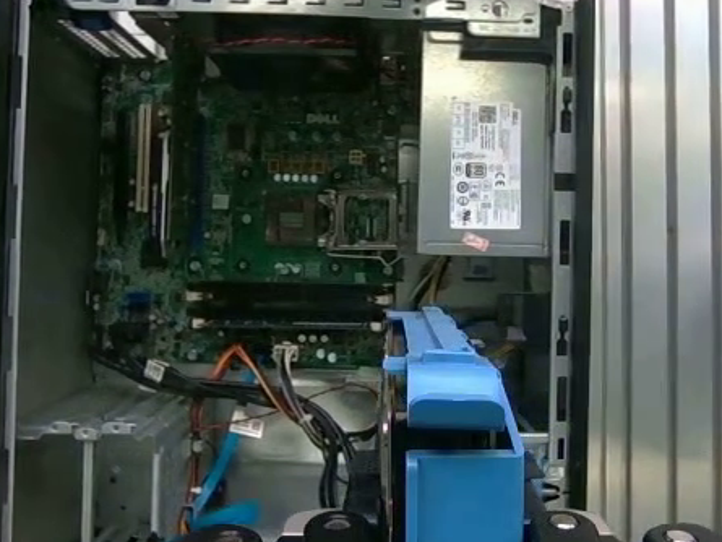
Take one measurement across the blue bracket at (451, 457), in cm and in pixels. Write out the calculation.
Actual size ≈ 2.1 cm
Edges: (406, 462), (523, 451)
Apparent size = √((523 - 406)² + (462 - 451)²) = 118 px
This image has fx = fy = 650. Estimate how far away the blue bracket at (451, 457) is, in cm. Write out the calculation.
Depth = focal length · actual size / apparent size = 650 · 2.1 / 118 = 11.6 cm
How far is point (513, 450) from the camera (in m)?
0.119
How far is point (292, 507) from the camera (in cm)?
53.6
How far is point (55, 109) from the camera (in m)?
0.437
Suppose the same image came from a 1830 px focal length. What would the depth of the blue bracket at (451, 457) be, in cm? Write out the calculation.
Depth = focal length · actual size / apparent size = 1830 · 2.1 / 118 = 32.6 cm
